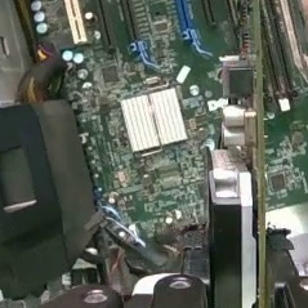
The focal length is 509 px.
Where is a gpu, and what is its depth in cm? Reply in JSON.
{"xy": [232, 206], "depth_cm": 13.3}
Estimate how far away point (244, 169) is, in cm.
14.4
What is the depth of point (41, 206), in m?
0.275
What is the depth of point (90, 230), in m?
0.345
